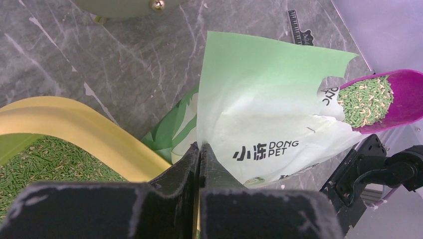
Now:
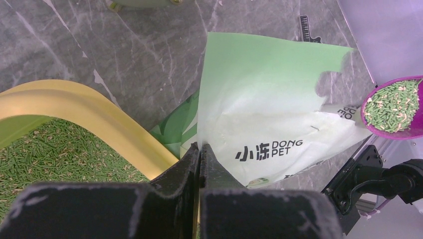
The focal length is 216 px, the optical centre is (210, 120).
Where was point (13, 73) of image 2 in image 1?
[6, 93]
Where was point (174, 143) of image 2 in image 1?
[166, 149]
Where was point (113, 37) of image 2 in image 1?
[101, 49]
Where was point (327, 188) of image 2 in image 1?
[329, 182]
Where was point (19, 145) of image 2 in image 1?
[16, 161]
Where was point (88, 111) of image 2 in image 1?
[71, 125]
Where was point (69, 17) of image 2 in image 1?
[56, 33]
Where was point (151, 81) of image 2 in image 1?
[141, 89]
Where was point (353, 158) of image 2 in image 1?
[355, 149]
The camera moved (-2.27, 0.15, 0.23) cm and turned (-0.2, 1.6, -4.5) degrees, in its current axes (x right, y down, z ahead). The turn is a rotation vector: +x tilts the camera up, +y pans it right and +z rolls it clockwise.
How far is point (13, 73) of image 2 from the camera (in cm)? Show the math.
In image 1: (6, 93)
Lens distortion: small
With the camera's turn undone = (6, 93) rotated by (0.2, -1.6, 4.5) degrees = (-3, 75)
Disparity in x = -3 - 13 = -16 px
Pixels from centre = -3 - 210 = -213 px
Depth = (focal length * move right - pixels from centre * move ahead) / disparity = (216 * (-2.27) - (-213) * 0.23) / (-16) = (-490.32 - (-48.99)) / (-16) = -441.33 / (-16) = 27.6 cm
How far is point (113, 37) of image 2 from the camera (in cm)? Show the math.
In image 1: (101, 49)
Lens distortion: small
With the camera's turn undone = (101, 49) rotated by (0.2, -1.6, 4.5) degrees = (99, 38)
Disparity in x = 99 - 113 = -14 px
Pixels from centre = 99 - 210 = -111 px
Depth = (focal length * move right - pixels from centre * move ahead) / disparity = (216 * (-2.27) - (-111) * 0.23) / (-14) = (-490.32 - (-25.53)) / (-14) = -464.79 / (-14) = 33.2 cm
